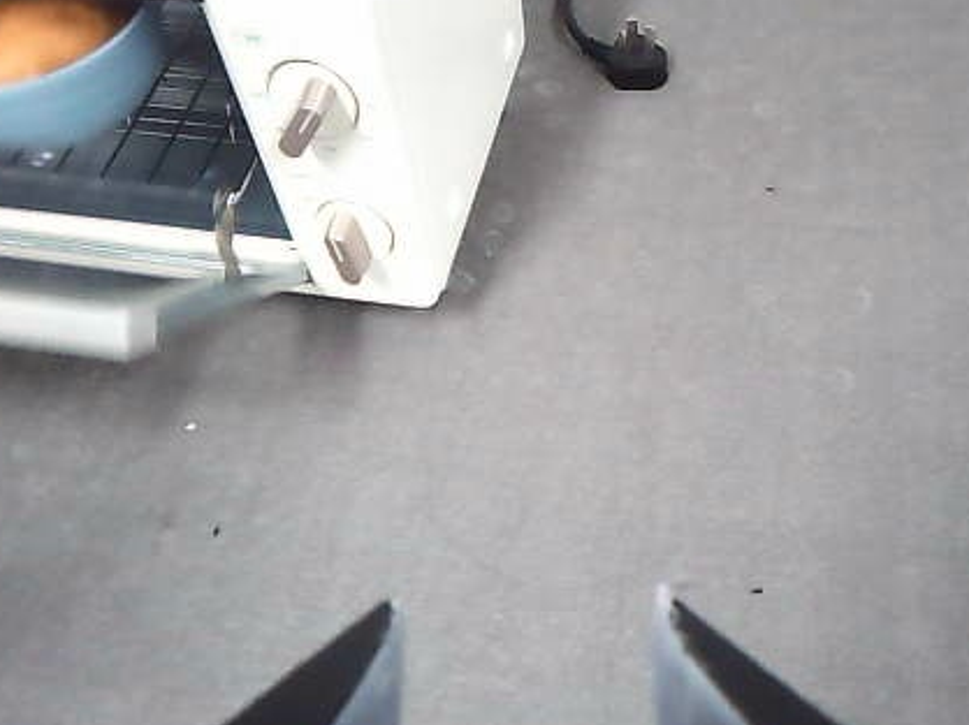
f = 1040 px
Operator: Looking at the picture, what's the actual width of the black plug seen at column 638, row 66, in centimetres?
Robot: 3.9 centimetres
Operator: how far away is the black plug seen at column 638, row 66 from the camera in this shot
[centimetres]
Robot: 62.8 centimetres
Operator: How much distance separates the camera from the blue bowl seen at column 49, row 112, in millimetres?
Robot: 459 millimetres
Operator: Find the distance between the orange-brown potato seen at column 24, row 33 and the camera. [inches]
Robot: 17.8 inches
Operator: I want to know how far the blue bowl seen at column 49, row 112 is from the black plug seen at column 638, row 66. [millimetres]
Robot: 331 millimetres
